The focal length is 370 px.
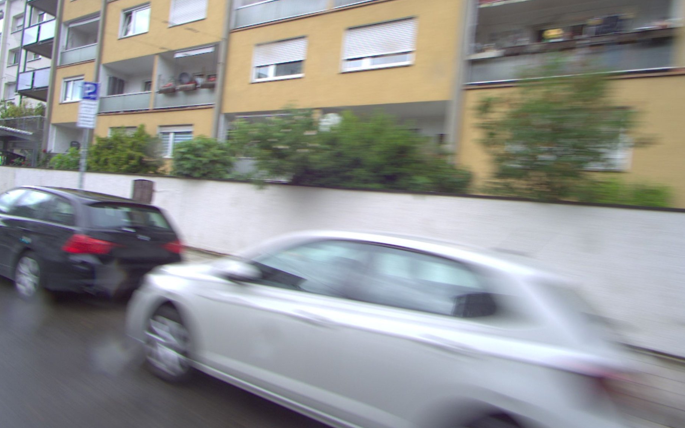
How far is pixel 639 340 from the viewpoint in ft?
17.6

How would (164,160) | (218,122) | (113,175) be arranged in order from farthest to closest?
1. (218,122)
2. (164,160)
3. (113,175)

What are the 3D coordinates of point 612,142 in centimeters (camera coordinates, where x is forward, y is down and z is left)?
(515, -94, -372)

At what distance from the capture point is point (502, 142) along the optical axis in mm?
6240

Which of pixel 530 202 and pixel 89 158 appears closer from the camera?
pixel 530 202

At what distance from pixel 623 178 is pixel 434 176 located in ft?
13.4

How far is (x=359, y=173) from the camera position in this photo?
25.5ft

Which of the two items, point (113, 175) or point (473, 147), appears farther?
point (113, 175)

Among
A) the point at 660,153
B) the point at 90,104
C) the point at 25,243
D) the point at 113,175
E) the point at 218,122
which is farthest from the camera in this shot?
the point at 218,122

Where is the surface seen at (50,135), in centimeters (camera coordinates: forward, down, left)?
(2139, -432, 1679)

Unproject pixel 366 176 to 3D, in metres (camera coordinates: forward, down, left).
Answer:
(7.70, -0.74, -0.50)

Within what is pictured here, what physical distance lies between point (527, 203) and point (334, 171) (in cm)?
383

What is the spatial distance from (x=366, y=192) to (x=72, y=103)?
2049cm

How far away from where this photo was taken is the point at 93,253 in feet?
14.7

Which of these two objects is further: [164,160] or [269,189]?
[164,160]

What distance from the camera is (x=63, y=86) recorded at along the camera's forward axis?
830 inches

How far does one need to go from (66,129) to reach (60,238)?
22.4 meters

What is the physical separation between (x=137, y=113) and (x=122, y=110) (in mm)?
1467

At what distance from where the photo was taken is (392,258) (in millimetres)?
2526

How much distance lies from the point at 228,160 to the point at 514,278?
31.5 feet

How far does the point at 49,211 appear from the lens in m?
4.69

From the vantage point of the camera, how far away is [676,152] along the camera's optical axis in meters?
7.84

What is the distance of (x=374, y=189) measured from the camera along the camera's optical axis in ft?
24.9
